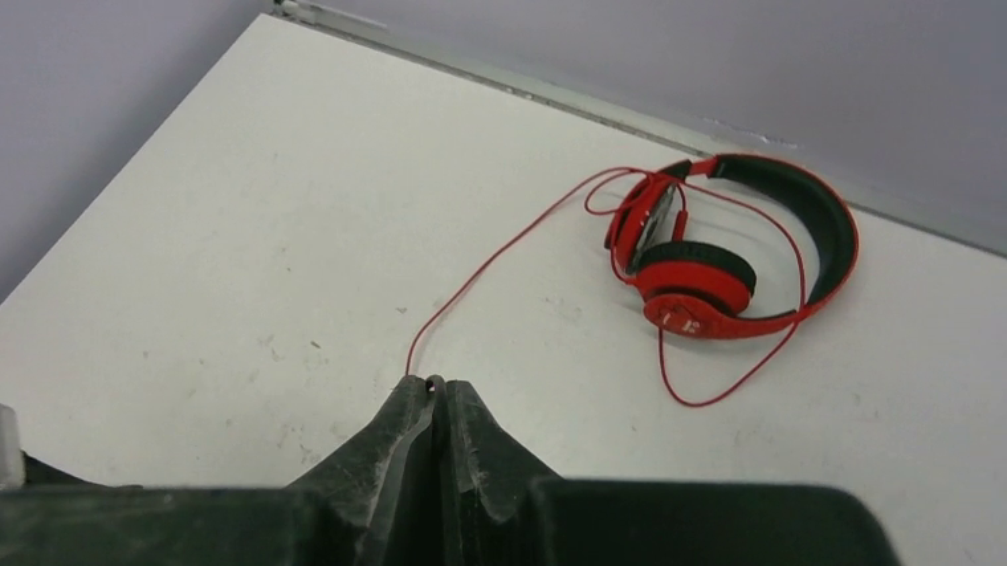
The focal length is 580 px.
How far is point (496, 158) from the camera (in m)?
0.62
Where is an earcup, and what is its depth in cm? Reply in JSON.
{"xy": [690, 268], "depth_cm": 43.2}
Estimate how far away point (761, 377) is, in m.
0.47
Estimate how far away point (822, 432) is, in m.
0.44
